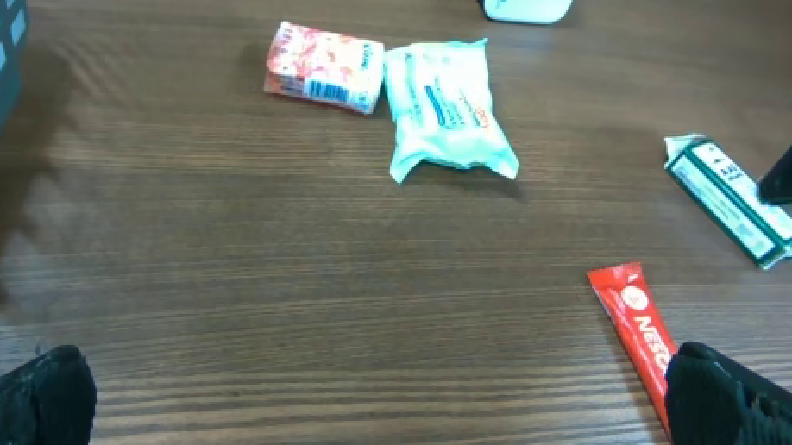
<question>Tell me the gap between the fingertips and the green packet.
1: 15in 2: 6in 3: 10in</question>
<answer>1</answer>
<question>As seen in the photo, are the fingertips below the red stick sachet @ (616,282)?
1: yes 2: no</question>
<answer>1</answer>
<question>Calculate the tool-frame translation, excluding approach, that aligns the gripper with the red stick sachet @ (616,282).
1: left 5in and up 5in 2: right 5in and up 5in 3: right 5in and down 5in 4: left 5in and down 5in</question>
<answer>3</answer>
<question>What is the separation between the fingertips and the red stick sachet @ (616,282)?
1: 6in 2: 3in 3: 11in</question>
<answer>3</answer>
